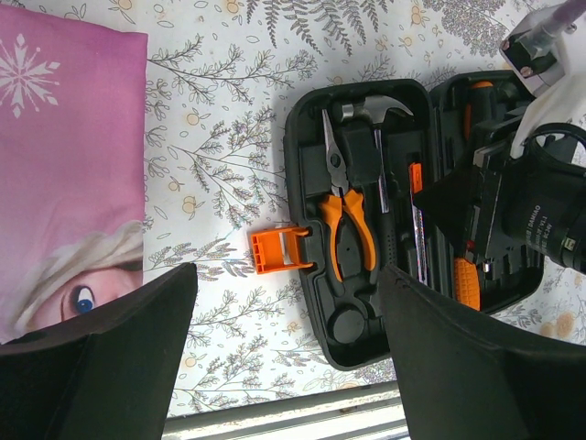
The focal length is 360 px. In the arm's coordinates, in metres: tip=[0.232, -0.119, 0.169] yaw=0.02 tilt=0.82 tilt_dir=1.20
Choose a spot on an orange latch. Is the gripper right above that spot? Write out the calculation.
Orange latch: pixel (269, 252)
Spot straight below the gripper: (215, 223)
Gap right in the picture ≈ 0.045 m
Gap up in the picture ≈ -0.027 m
Picture right, in the arm's axes = (cos(yaw), sin(yaw)) = (cos(0.02), sin(0.02)) = (1.000, 0.020)
Picture up, in the arm's axes = (-sin(yaw), cos(yaw)) = (-0.020, 1.000)
Move = gap right × picture right + gap up × picture up = 0.045 × (1.000, 0.020) + (-0.027) × (-0.020, 1.000) = (0.046, -0.026) m
New position = tip + move = (0.232, -0.119) + (0.046, -0.026) = (0.278, -0.145) m
Length of the move = √(0.046² + (-0.026)²) = 0.053 m
Lined up (within 0.02 m)? 0.053 ≥ 0.02, so no
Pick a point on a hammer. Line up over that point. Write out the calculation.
Hammer: pixel (373, 110)
Spot straight below the gripper: (215, 223)
Gap right in the picture ≈ 0.135 m
Gap up in the picture ≈ 0.096 m
Picture right, in the arm's axes = (cos(yaw), sin(yaw)) = (cos(0.02), sin(0.02)) = (1.000, 0.020)
Picture up, in the arm's axes = (-sin(yaw), cos(yaw)) = (-0.020, 1.000)
Move = gap right × picture right + gap up × picture up = 0.135 × (1.000, 0.020) + 0.096 × (-0.020, 1.000) = (0.133, 0.099) m
New position = tip + move = (0.232, -0.119) + (0.133, 0.099) = (0.365, -0.020) m
Length of the move = √(0.133² + 0.099²) = 0.166 m
Lined up before the move (within 0.02 m)? 0.166 ≥ 0.02, so no
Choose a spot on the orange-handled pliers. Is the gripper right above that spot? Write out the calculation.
Orange-handled pliers: pixel (344, 199)
Spot straight below the gripper: (215, 223)
Gap right in the picture ≈ 0.108 m
Gap up in the picture ≈ 0.020 m
Picture right, in the arm's axes = (cos(yaw), sin(yaw)) = (cos(0.02), sin(0.02)) = (1.000, 0.020)
Picture up, in the arm's axes = (-sin(yaw), cos(yaw)) = (-0.020, 1.000)
Move = gap right × picture right + gap up × picture up = 0.108 × (1.000, 0.020) + 0.020 × (-0.020, 1.000) = (0.108, 0.022) m
New position = tip + move = (0.232, -0.119) + (0.108, 0.022) = (0.340, -0.097) m
Length of the move = √(0.108² + 0.022²) = 0.110 m
Lined up (within 0.02 m)? 0.110 ≥ 0.02, so no
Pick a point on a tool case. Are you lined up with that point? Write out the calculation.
Tool case: pixel (428, 137)
Spot straight below the gripper: (215, 223)
Gap right in the picture ≈ 0.193 m
Gap up in the picture ≈ 0.075 m
Picture right, in the arm's axes = (cos(yaw), sin(yaw)) = (cos(0.02), sin(0.02)) = (1.000, 0.020)
Picture up, in the arm's axes = (-sin(yaw), cos(yaw)) = (-0.020, 1.000)
Move = gap right × picture right + gap up × picture up = 0.193 × (1.000, 0.020) + 0.075 × (-0.020, 1.000) = (0.192, 0.079) m
New position = tip + move = (0.232, -0.119) + (0.192, 0.079) = (0.424, -0.040) m
Length of the move = √(0.192² + 0.079²) = 0.208 m
Lined up (within 0.02 m)? 0.208 ≥ 0.02, so no
